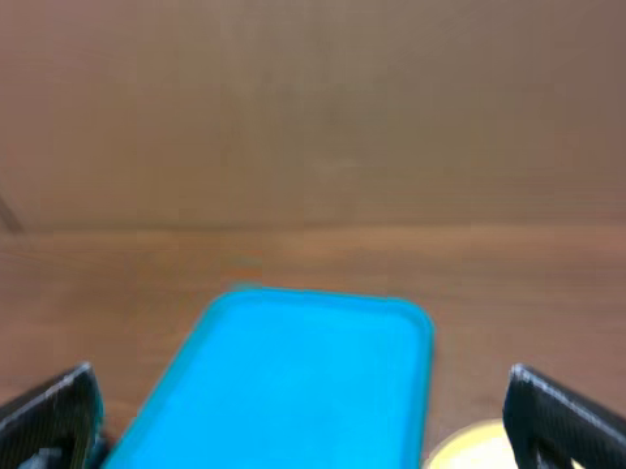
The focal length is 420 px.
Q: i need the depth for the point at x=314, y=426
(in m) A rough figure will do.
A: 0.43 metres
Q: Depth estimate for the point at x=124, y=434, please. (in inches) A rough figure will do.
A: 18 inches
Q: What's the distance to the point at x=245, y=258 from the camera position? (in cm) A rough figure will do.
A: 71 centimetres
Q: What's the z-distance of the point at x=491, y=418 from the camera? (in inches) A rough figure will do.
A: 16 inches
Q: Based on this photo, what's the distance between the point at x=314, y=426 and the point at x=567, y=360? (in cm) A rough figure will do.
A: 27 centimetres
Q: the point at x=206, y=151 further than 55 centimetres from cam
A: yes
